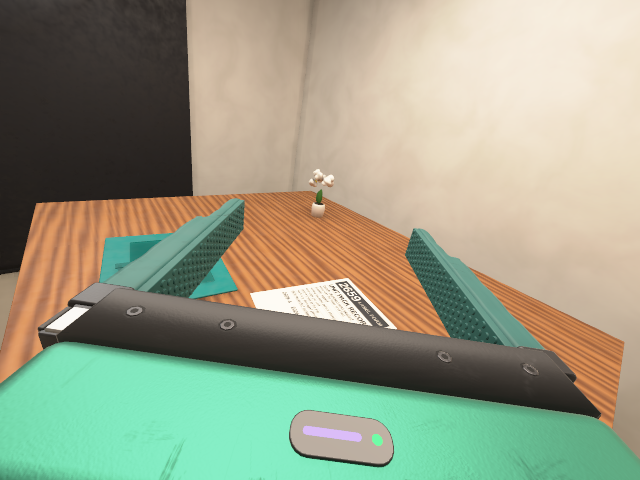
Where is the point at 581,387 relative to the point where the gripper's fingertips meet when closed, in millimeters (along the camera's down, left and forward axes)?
(429, -740, 557)

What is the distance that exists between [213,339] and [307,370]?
0.079 feet

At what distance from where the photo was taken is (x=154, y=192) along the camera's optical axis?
226.2 cm

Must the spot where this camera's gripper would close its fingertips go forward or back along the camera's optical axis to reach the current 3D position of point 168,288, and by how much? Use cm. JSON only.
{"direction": "back", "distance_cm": 10.0}

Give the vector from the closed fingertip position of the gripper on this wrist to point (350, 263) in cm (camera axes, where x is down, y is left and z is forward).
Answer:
(11.6, -13.3, 101.1)

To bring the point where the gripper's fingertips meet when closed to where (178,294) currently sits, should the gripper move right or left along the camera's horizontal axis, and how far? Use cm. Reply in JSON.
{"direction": "left", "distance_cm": 6.7}

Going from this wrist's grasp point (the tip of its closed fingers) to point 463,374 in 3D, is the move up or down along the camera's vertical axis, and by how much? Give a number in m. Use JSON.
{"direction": "down", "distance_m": 0.043}

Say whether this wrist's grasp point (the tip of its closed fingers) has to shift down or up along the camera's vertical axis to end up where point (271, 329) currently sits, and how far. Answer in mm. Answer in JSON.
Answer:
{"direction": "down", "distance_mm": 33}

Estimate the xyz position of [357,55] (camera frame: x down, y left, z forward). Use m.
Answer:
(-1.508, -0.306, 2.193)

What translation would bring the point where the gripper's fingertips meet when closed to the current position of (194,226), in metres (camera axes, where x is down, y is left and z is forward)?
(0.002, 0.073, -0.064)

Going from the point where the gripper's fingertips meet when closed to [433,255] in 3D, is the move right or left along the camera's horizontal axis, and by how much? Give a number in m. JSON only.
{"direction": "right", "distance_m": 0.064}

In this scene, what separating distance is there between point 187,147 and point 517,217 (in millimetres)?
2460

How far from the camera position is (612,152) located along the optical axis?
1215 millimetres

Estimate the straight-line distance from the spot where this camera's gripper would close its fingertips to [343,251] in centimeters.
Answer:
112.0

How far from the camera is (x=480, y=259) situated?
1.709 metres

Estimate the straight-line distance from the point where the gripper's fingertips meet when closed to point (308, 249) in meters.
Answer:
1.074

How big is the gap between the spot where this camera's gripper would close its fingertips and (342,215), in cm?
163.2

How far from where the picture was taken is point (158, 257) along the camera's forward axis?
113mm

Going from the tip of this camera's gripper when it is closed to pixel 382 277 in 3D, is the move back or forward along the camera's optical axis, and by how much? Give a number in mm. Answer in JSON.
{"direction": "forward", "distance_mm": 942}

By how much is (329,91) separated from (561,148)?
6.068 feet
